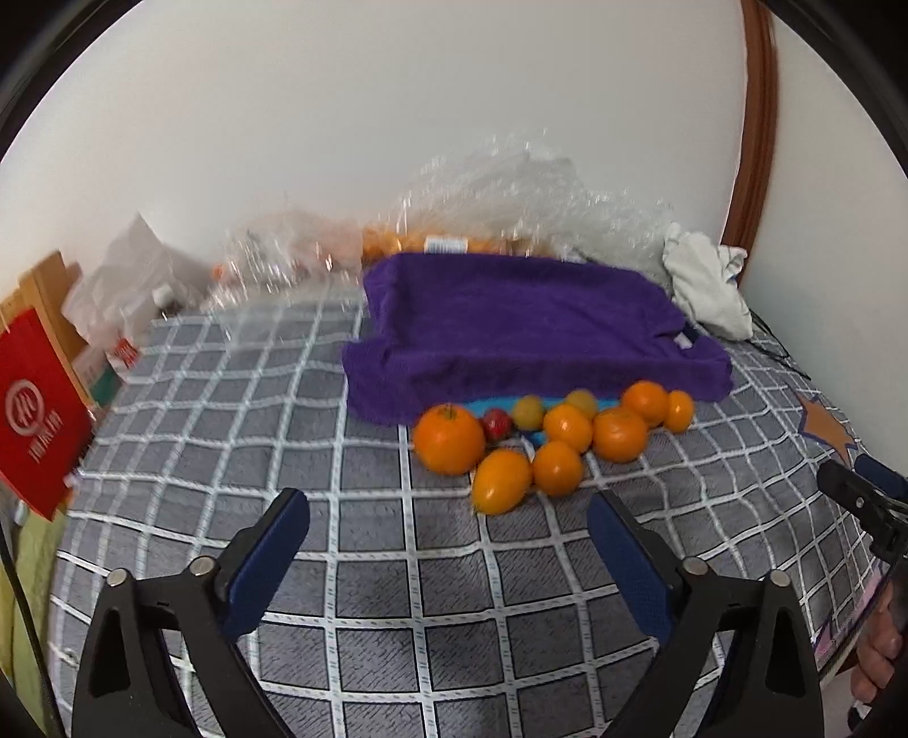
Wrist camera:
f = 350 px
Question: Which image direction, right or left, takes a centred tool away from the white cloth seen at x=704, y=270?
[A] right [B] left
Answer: [B]

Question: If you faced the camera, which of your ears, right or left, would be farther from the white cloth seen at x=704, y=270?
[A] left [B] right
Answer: [B]

